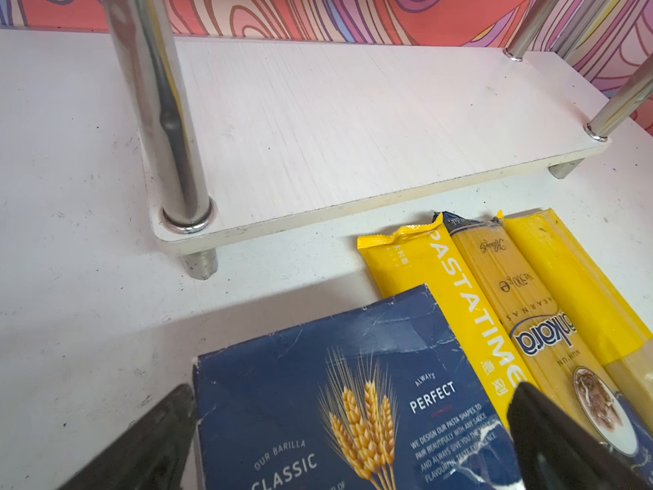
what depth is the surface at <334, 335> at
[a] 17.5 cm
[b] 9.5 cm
a
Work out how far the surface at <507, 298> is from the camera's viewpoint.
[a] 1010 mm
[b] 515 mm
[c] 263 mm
c
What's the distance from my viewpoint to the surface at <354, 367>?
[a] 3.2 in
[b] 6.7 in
b
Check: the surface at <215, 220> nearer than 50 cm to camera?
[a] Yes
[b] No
a
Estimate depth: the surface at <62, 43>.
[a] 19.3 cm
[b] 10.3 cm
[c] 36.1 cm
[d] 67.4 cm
c
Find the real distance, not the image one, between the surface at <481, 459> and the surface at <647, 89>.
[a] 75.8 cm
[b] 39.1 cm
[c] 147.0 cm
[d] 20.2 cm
b
